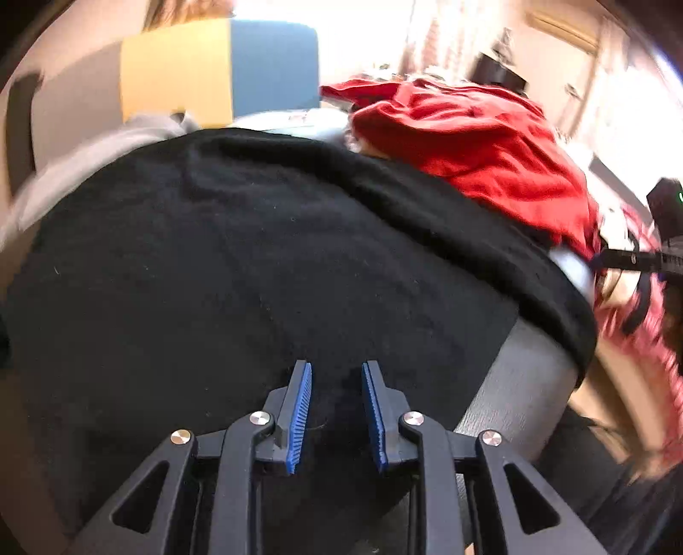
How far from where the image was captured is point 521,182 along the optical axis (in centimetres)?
26.1

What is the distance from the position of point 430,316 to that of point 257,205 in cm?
15.7

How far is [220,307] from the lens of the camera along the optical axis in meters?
0.143

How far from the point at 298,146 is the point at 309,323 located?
7.48 inches

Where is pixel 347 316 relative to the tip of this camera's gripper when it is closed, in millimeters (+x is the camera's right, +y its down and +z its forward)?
(6, -23, 21)

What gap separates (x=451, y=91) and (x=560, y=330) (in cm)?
42.4

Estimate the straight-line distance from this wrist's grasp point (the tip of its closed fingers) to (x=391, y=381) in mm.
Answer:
30

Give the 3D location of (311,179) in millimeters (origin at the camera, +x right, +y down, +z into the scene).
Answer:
(-25, -114, 239)

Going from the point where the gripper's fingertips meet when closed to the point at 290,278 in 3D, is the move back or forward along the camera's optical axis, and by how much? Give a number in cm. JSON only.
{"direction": "forward", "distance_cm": 3.1}

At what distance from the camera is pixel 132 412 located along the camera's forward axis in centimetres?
9.6

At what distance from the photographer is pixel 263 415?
0.078 meters

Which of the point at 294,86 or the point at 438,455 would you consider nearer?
the point at 438,455

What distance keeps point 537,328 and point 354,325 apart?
154 mm

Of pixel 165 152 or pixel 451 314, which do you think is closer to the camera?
pixel 451 314

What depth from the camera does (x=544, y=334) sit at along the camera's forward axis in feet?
0.541

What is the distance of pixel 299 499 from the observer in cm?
9.0

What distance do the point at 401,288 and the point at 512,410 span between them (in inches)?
4.26

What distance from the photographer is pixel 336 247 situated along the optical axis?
18.2 centimetres

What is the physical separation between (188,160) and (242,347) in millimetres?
237

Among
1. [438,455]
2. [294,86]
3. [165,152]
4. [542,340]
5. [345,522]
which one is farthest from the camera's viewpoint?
[294,86]

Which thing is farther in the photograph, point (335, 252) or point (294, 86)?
point (294, 86)

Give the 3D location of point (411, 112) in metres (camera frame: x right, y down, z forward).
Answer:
(0.097, -0.241, 0.275)

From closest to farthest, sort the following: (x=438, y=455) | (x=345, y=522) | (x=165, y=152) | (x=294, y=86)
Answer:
(x=438, y=455)
(x=345, y=522)
(x=165, y=152)
(x=294, y=86)

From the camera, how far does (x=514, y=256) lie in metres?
0.197

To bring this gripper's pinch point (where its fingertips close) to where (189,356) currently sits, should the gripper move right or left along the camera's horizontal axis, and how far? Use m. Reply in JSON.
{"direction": "left", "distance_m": 0.078}

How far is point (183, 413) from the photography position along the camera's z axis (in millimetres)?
104

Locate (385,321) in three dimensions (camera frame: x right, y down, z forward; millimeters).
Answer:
(28, 15, 152)
